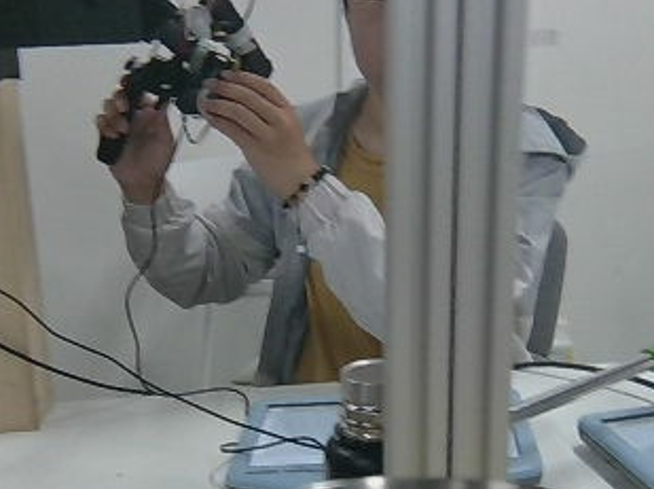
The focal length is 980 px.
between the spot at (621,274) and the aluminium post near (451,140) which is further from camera The spot at (621,274) sits farther back.
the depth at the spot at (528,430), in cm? Depth: 98.3 cm.
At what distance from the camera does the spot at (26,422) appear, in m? Somewhere near 1.114 m.
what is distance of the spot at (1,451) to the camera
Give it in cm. I'd estimate 106.9 cm.
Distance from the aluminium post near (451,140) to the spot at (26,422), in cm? It comes to 80.4 cm.
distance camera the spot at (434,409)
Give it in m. I'd estimate 0.490 m.
